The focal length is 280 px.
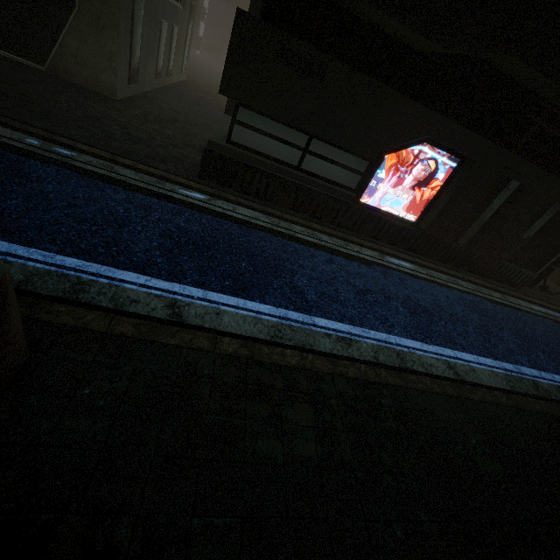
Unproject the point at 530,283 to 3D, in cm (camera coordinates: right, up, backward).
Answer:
(1012, -12, -1130)

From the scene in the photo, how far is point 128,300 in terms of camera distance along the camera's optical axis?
3662 mm

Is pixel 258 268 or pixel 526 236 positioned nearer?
pixel 258 268

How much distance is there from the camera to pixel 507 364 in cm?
608

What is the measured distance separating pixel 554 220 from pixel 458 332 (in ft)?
19.7

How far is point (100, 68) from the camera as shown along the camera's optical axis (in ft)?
30.4

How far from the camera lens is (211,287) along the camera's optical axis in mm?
4430

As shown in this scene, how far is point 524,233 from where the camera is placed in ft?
29.5

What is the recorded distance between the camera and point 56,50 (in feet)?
29.2

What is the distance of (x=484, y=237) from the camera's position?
9008 millimetres

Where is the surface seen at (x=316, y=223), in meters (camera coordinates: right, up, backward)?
(1.04, 1.62, -8.05)

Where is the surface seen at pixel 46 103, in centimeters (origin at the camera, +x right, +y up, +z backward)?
(-610, 461, -732)

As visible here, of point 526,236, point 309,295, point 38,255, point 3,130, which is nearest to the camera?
point 38,255

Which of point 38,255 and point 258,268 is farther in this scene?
point 258,268

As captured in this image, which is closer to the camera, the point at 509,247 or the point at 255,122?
the point at 255,122

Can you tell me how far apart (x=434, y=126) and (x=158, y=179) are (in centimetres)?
684

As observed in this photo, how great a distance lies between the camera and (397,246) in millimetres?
9016

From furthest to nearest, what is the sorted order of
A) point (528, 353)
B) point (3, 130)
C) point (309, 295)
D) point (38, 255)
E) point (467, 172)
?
point (467, 172), point (528, 353), point (3, 130), point (309, 295), point (38, 255)

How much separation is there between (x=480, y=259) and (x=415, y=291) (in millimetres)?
4300

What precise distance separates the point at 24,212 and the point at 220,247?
2956mm

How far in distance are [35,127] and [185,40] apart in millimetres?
14874

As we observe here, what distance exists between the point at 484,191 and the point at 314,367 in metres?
7.71

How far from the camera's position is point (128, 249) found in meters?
4.37
